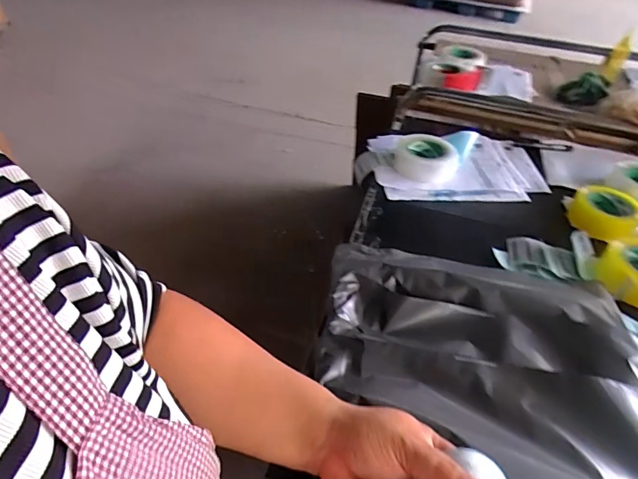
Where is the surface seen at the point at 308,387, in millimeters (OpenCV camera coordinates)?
(-10, 124, 366)

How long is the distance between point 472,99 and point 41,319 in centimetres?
114.0

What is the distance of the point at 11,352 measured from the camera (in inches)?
7.51

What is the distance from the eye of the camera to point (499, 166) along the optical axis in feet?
3.21

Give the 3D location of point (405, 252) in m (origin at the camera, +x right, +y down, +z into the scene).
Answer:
(0.144, 0.022, 0.739)

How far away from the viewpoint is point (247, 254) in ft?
6.75

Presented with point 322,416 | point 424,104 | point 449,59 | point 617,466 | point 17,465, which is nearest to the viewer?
point 17,465

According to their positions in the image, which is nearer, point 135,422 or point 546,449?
point 135,422

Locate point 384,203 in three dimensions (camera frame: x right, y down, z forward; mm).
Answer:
(128, -72, 868)

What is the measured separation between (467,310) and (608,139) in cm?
74.6

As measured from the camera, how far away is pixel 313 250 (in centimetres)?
198.2

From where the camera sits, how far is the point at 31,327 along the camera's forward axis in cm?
20.1

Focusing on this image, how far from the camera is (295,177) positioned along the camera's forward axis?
2.74 meters

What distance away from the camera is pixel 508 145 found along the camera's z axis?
1066 mm

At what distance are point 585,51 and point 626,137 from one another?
51.8 cm

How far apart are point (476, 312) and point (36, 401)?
0.54 metres

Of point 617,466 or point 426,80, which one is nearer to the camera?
point 617,466

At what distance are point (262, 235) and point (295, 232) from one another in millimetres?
166

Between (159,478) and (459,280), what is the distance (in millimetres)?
508

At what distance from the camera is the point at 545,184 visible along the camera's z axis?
946 millimetres

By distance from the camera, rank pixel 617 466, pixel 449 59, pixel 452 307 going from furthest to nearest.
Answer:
pixel 449 59
pixel 452 307
pixel 617 466

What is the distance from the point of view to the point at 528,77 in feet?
3.96
